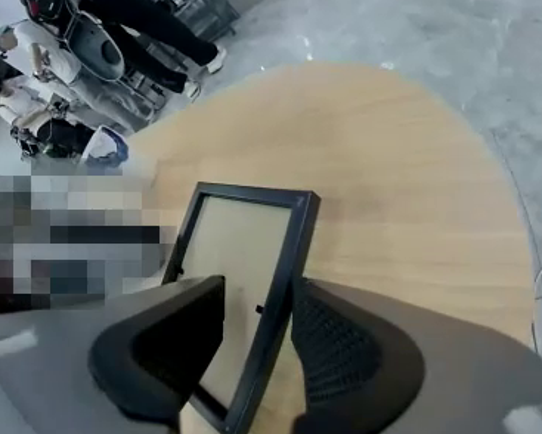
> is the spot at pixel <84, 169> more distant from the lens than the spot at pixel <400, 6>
no
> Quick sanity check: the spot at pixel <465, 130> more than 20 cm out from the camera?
no
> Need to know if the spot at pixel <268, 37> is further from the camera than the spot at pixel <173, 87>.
no
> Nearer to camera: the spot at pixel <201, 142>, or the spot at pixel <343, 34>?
the spot at pixel <201, 142>
